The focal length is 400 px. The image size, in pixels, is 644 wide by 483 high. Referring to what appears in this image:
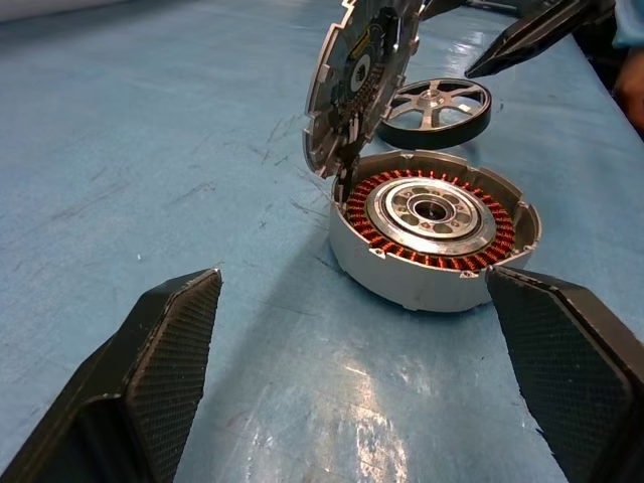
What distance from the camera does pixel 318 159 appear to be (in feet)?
0.521

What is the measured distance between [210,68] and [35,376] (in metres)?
0.339

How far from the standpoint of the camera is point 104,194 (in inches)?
8.68

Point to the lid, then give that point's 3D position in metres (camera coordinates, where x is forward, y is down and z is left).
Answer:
(357, 75), at (0.165, -0.071, -0.015)

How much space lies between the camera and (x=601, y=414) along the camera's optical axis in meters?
0.063

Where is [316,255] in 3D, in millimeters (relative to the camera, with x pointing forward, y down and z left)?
(194, 5, 3)

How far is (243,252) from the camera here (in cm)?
19.2

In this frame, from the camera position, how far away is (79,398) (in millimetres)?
58

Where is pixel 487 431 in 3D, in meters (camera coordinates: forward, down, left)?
(0.133, 0.063, -0.056)

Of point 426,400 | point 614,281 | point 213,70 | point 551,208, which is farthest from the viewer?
point 213,70

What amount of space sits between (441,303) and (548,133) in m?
0.257

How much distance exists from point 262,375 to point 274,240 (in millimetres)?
76

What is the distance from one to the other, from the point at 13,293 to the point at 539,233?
22.2 cm

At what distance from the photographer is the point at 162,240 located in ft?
0.637

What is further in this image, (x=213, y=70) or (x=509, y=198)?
(x=213, y=70)

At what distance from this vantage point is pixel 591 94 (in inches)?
16.71

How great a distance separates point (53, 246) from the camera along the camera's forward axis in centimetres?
18.7

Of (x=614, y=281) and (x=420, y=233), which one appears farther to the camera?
(x=614, y=281)
